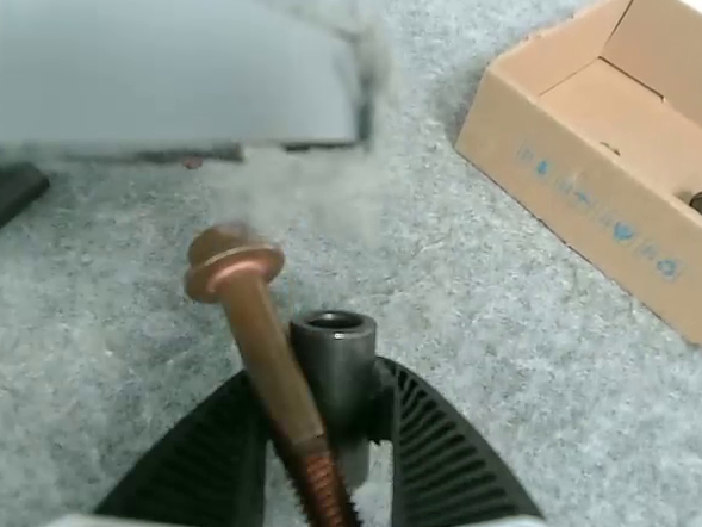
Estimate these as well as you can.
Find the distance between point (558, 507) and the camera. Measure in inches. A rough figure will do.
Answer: 7 inches
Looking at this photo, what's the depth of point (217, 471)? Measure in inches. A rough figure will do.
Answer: 3 inches
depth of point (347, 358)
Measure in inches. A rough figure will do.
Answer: 4 inches
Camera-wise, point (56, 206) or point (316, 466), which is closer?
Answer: point (316, 466)
